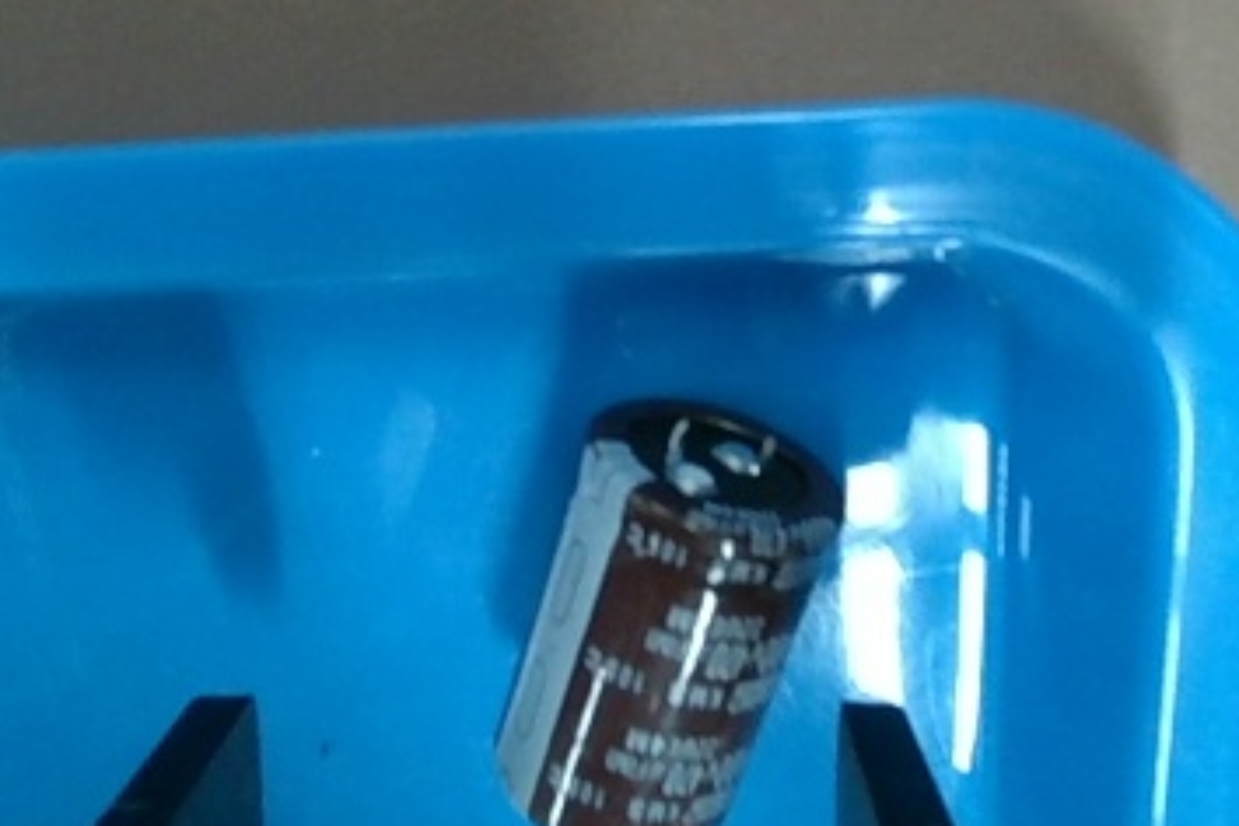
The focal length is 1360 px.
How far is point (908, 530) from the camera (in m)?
0.17
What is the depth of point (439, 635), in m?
0.18
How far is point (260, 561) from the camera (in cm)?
17.6
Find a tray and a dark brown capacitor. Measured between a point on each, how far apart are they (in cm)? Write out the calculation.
Tray: at (1237, 351), depth: about 12.8 cm
Dark brown capacitor: at (677, 635), depth: about 14.5 cm
Difference across the image: about 6.1 cm
Depth difference = 14.5 - 12.8 = 1.7 cm
Distance = sqrt(difference across the image^2 + depth difference^2) = sqrt(6.1^2 + 1.7^2) = 6.3 cm
